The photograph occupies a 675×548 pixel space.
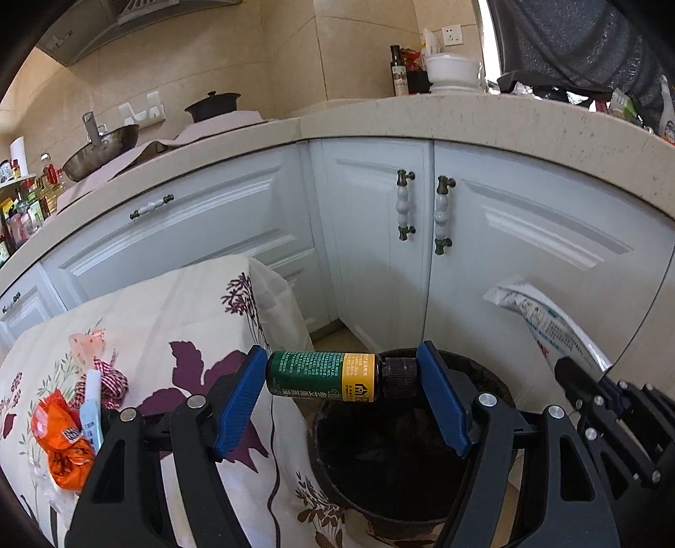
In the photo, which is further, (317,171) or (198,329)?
(317,171)

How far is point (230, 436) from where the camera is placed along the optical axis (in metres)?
0.066

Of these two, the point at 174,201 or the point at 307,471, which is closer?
the point at 307,471

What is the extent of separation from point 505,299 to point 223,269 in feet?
1.021

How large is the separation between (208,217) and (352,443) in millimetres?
587

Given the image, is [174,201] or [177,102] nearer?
[174,201]

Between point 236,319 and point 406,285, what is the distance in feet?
1.212

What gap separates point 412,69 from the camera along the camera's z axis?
591 mm

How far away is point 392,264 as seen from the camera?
1.730ft

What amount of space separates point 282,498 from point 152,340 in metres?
0.194

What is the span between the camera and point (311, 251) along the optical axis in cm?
78.3

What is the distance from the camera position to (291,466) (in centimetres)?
18.4

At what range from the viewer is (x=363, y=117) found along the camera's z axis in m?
0.368

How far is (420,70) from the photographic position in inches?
23.38

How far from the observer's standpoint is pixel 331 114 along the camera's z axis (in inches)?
17.26

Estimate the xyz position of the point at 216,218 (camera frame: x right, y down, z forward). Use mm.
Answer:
(-310, -161, 580)

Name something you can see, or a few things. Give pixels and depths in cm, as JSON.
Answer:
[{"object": "small green bottle", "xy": [322, 377], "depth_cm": 11.0}, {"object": "black bin", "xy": [400, 463], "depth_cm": 35.2}, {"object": "floral-clothed desk", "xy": [177, 321], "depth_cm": 23.2}]

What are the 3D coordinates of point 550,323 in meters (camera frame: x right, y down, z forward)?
(0.135, 0.026, 0.125)
